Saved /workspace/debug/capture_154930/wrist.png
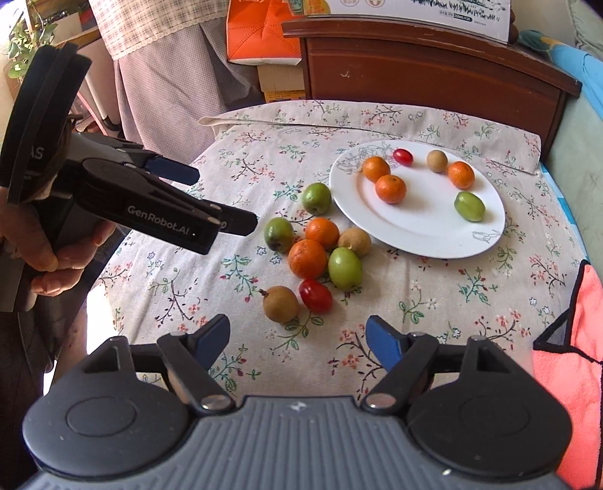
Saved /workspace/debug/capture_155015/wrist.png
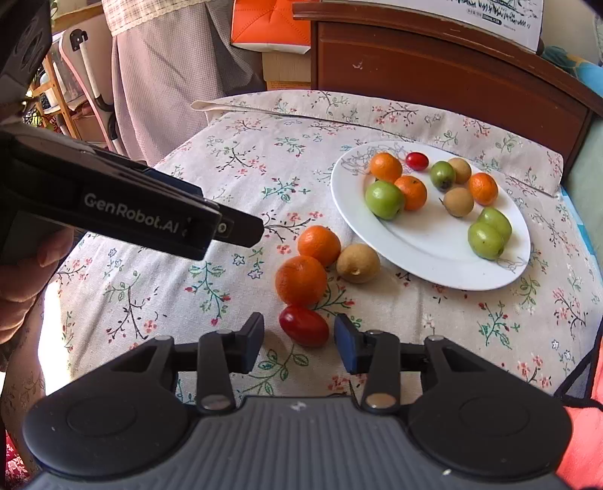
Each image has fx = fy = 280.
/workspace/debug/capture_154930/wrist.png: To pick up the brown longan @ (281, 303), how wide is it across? Around 1.1 inches.
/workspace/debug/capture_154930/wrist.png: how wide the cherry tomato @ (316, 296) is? Around 0.8 inches.
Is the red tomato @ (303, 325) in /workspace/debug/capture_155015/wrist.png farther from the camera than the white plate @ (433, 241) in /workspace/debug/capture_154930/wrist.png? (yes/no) No.
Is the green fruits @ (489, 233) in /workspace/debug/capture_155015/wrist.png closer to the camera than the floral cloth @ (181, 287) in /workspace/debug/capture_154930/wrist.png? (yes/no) Yes.
